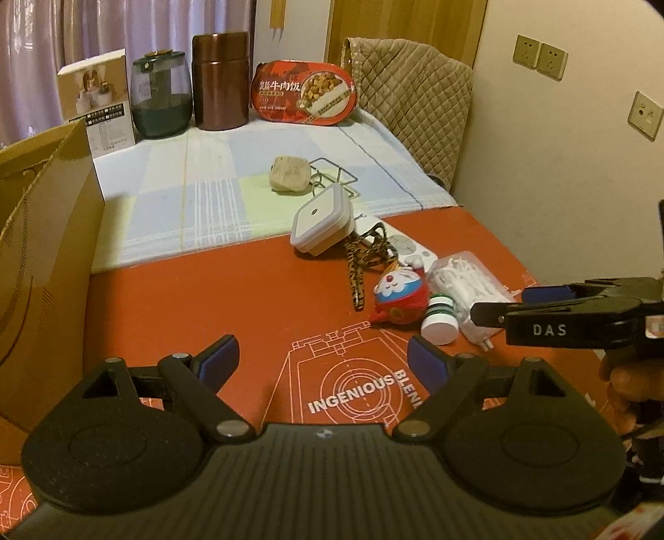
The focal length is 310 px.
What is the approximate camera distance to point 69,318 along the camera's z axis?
0.18 meters

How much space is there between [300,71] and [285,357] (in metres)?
0.53

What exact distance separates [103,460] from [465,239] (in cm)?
39.3

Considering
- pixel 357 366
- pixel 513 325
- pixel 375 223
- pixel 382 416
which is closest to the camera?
pixel 513 325

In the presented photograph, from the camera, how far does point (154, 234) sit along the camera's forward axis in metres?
0.31

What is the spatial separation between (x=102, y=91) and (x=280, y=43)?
681mm

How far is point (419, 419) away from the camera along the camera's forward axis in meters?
0.06

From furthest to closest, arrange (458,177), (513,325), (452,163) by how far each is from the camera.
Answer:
1. (458,177)
2. (452,163)
3. (513,325)

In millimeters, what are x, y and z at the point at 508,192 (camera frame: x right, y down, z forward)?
(551, -211, 794)

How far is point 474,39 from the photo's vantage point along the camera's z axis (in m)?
0.68

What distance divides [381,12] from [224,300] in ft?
2.41

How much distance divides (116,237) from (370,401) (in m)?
0.32

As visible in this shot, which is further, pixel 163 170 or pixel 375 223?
pixel 163 170

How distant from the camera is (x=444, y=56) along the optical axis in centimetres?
64.3

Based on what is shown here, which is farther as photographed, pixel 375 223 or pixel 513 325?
pixel 375 223

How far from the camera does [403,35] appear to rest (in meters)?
0.61

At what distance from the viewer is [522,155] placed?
0.71 metres

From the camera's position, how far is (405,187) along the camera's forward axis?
1.417 feet

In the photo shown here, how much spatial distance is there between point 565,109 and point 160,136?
94.0 centimetres

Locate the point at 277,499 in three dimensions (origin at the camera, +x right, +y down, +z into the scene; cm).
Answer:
(-0.8, 4.0, 4.1)

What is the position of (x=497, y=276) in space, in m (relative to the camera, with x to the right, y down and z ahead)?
(0.198, 0.015, 0.315)

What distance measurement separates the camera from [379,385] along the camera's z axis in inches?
8.53

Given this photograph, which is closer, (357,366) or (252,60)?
(357,366)
